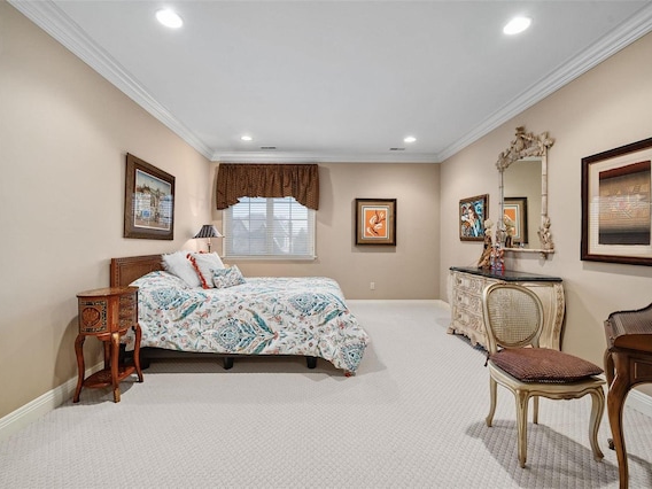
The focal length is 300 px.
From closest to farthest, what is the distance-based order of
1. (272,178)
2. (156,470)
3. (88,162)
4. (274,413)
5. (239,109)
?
(156,470), (274,413), (88,162), (239,109), (272,178)

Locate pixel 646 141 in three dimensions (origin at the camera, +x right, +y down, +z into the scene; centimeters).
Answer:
(222, -71, 212)

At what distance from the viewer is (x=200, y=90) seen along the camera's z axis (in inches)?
125

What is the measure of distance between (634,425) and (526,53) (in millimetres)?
2860

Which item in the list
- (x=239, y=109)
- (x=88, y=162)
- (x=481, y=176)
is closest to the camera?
(x=88, y=162)

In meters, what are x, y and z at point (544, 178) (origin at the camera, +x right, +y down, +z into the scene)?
(2.22, -0.67, 3.11)

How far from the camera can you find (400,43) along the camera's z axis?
240cm

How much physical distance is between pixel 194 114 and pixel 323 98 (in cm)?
168

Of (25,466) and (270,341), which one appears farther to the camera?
(270,341)

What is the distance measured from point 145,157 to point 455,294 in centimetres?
408

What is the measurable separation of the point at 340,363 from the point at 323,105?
278 centimetres

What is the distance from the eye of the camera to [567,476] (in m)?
1.56

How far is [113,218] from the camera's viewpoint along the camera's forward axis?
281 centimetres

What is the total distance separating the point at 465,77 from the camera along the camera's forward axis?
2.94 metres

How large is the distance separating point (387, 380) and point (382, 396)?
0.95 feet

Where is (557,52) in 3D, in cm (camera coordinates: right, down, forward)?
(193, -160, 255)

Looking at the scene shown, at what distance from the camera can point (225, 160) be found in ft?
17.8

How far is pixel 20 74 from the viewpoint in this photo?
6.25ft

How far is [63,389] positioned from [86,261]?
3.20 ft

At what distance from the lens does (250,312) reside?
279cm

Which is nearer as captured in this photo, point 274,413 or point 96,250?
point 274,413

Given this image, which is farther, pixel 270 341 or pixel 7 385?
pixel 270 341

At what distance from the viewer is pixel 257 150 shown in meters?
5.31
